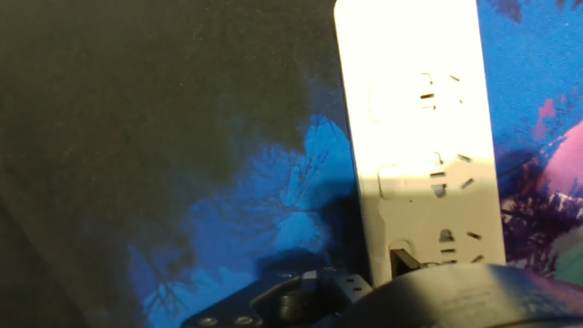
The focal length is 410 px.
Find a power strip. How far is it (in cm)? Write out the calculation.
Position in the image: (410, 44)
Edges: (352, 143), (490, 125)
Size in pixels = √((490 - 352)² + (143 - 125)²) = 139 px
Real size ≈ 7.2 cm
Depth = focal length × real size / size in pixels = 410 × 7.2 / 139 = 21.2 cm
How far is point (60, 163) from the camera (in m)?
0.26
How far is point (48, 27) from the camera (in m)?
0.25
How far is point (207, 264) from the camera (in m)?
0.26
